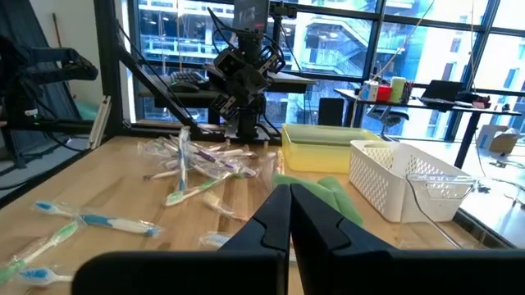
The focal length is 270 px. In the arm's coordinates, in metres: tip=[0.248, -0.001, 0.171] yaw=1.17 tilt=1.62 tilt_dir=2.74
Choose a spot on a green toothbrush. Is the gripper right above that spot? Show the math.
Green toothbrush: at (17, 265)
Spot straight below the gripper: below the image
Error right in the image ~ -0.271 m
Error up in the image ~ 0.138 m
Image right, in the arm's axes = (cos(yaw), sin(yaw)) = (cos(1.17), sin(1.17)) = (0.390, 0.921)
Image up, in the arm's axes = (-sin(yaw), cos(yaw)) = (-0.921, 0.390)
Move = error right * image right + error up * image up = -0.271 * (0.390, 0.921) + 0.138 * (-0.921, 0.390) = (-0.233, -0.196) m
Goal = tip + move = (0.248, -0.001) + (-0.233, -0.196) = (0.015, -0.197) m
Distance to move = sqrt((-0.233)**2 + (-0.196)**2) = 0.304 m
Lined up (within 0.02 m)? 0.304 >= 0.02, so no
